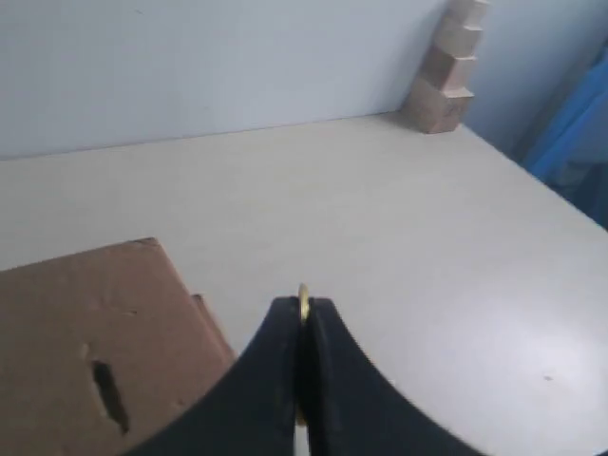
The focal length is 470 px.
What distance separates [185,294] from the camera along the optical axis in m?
0.314

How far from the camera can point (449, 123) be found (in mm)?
885

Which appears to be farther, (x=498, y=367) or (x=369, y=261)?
(x=369, y=261)

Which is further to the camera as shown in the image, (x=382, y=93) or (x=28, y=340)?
(x=382, y=93)

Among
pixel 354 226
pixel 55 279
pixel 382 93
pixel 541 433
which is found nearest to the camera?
pixel 55 279

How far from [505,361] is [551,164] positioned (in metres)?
1.568

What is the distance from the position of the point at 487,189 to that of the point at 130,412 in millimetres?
671

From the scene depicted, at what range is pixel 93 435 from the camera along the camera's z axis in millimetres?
236

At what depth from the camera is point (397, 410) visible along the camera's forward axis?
0.070m

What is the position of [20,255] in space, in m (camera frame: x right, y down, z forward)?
(-0.251, 0.043, 0.420)

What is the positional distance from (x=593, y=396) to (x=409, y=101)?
559 millimetres

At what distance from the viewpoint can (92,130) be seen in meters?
0.541

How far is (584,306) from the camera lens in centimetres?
61.7

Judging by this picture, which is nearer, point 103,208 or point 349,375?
point 349,375

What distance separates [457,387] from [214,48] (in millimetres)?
457

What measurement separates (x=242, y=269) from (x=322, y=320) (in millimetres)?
392

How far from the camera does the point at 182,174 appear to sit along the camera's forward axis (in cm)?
56.9

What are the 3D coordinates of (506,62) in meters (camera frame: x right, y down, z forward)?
(0.449, -0.318, 1.036)

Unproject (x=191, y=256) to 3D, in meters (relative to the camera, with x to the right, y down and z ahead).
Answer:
(-0.113, 0.050, 0.478)

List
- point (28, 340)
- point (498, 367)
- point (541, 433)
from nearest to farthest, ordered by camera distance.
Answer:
point (28, 340) < point (541, 433) < point (498, 367)

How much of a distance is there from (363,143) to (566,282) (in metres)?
0.353

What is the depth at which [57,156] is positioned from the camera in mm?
525

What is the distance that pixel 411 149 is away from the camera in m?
0.799
